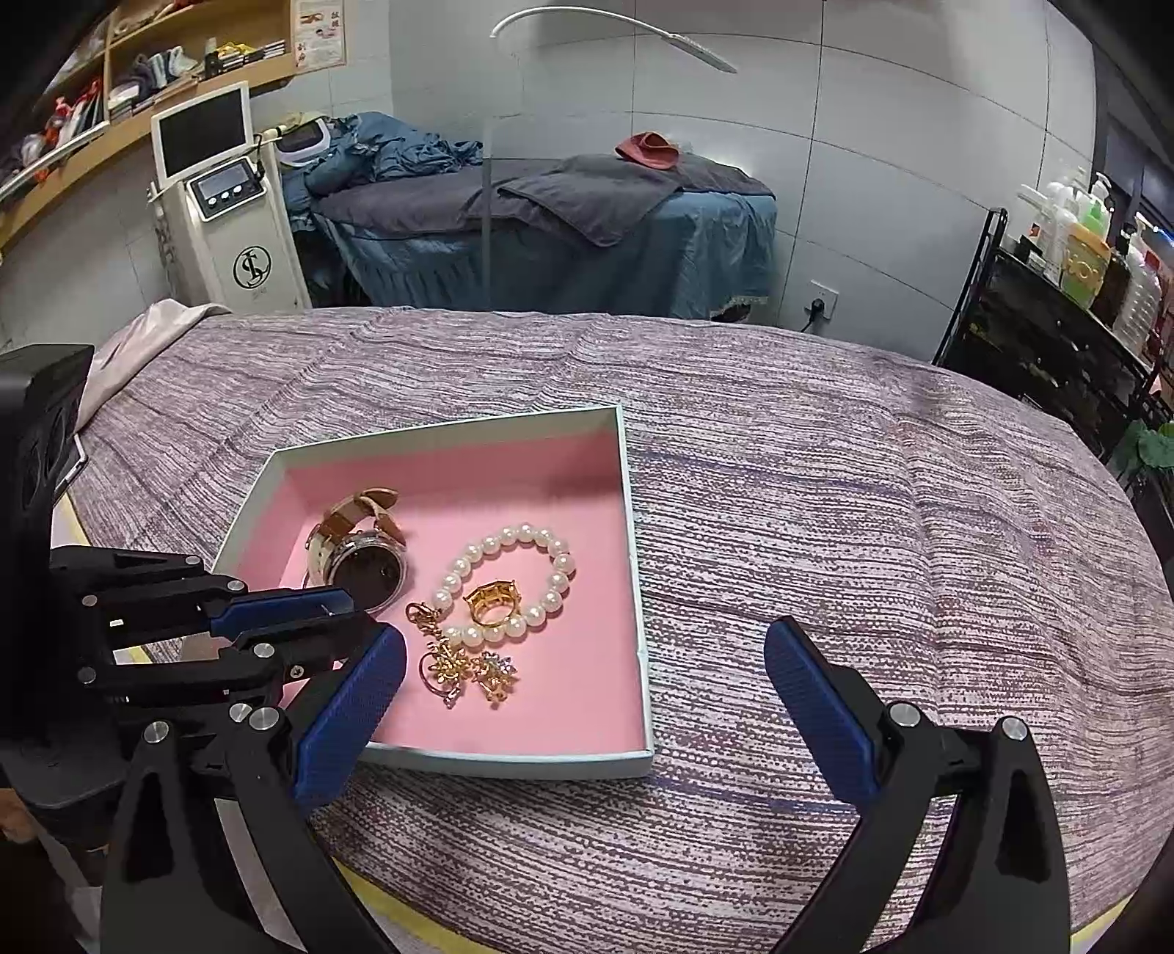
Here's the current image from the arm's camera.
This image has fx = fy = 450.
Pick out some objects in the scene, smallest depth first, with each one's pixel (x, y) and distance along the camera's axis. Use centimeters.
1. pink jewelry box: [579, 706]; 15.9 cm
2. wristwatch: [357, 547]; 17.6 cm
3. gold ring: [485, 598]; 19.0 cm
4. gray towel: [603, 198]; 63.4 cm
5. red cloth: [650, 150]; 64.1 cm
6. blue massage bed: [697, 255]; 70.3 cm

